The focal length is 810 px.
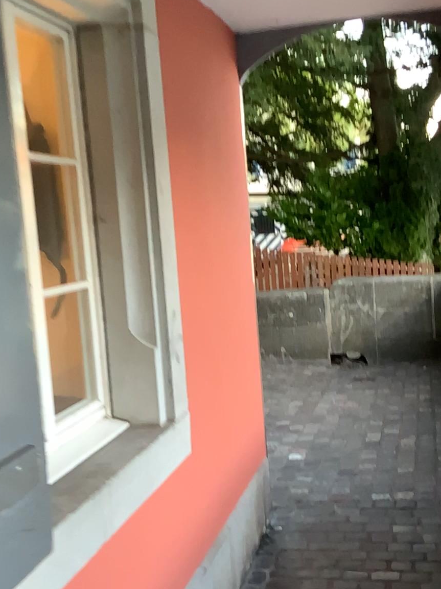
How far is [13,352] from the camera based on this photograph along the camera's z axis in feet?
4.79

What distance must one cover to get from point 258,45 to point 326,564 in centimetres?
222

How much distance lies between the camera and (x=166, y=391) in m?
2.43

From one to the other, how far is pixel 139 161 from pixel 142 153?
3cm

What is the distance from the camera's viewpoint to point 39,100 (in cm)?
252

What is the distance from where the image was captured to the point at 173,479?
251 centimetres

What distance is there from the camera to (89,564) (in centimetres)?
187

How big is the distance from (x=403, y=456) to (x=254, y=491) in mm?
1102

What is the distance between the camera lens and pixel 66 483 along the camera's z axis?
184 cm

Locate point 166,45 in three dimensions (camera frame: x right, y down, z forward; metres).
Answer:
(-0.18, -0.82, 2.70)

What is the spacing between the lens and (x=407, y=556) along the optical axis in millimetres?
3134

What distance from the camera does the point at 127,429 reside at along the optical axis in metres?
2.29

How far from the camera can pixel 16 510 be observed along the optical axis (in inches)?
56.4

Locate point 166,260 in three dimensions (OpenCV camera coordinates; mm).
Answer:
(-162, -100, 2441)

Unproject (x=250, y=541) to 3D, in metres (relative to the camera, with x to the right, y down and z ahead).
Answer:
(0.12, 1.01, 3.36)
